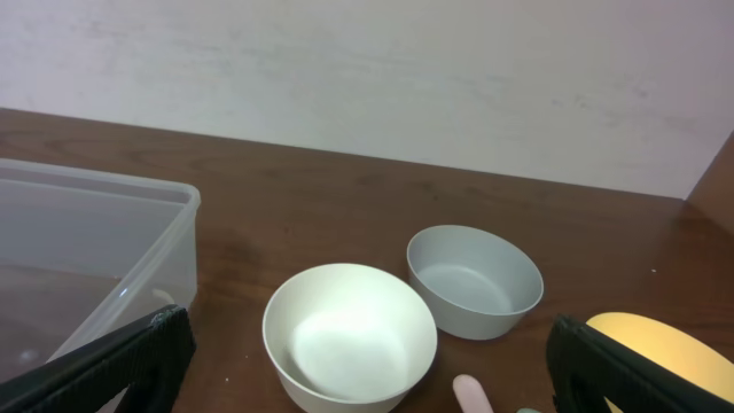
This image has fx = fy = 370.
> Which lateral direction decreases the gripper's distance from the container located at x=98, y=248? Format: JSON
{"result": "left"}
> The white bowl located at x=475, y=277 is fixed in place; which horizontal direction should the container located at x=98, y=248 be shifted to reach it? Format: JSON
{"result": "right"}
